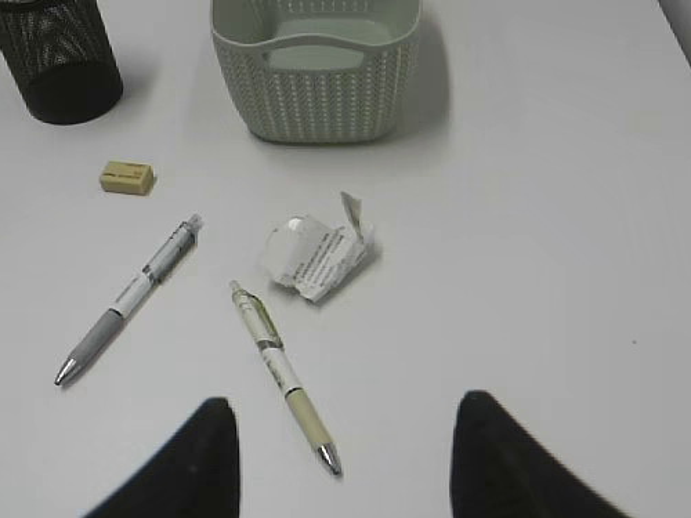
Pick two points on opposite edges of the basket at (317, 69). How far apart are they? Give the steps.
Real size ≈ 13.3 cm
Opposite edges: (223, 71), (412, 71)
Apparent size = 412 - 223 = 189 px
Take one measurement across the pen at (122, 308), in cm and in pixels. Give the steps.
Real size ≈ 14.4 cm
Opposite edges: (58, 384), (199, 220)
Apparent size = sqrt((199 - 58)^2 + (384 - 220)^2) = 216 px
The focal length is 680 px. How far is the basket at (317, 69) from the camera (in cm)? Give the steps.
Depth = focal length * real size / apparent size = 680 * 13.3 / 189 = 47.9 cm
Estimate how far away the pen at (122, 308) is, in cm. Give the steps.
Depth = focal length * real size / apparent size = 680 * 14.4 / 216 = 45.3 cm
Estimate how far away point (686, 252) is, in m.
0.45
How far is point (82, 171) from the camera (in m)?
0.51
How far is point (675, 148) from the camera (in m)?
0.51
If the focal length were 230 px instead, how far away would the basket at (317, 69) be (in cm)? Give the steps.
Depth = focal length * real size / apparent size = 230 * 13.3 / 189 = 16.2 cm
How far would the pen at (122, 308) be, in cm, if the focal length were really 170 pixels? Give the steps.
Depth = focal length * real size / apparent size = 170 * 14.4 / 216 = 11.3 cm
